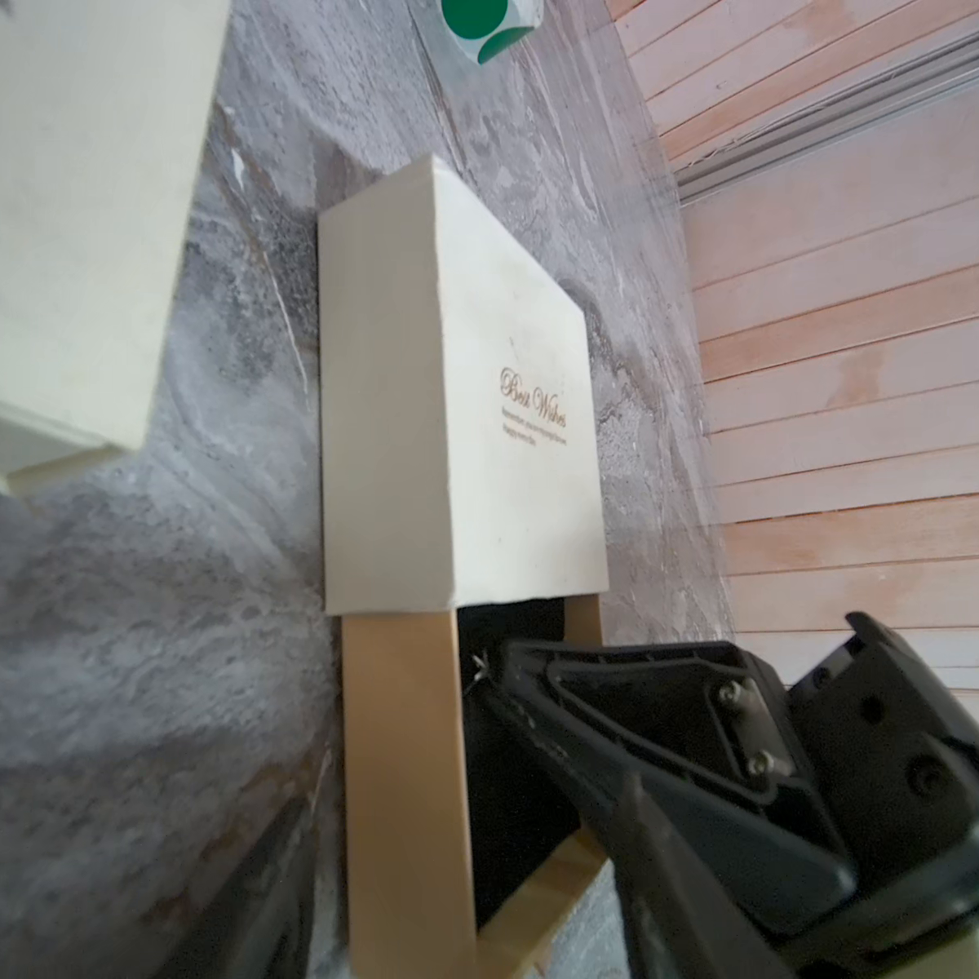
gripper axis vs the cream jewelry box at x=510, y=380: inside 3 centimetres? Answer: No.
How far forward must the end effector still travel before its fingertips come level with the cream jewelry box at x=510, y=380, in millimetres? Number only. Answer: 70
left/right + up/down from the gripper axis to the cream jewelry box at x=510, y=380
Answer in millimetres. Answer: right: 11 / up: 52
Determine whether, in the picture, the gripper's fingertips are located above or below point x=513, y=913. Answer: Above.
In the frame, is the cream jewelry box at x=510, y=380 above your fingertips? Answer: Yes.
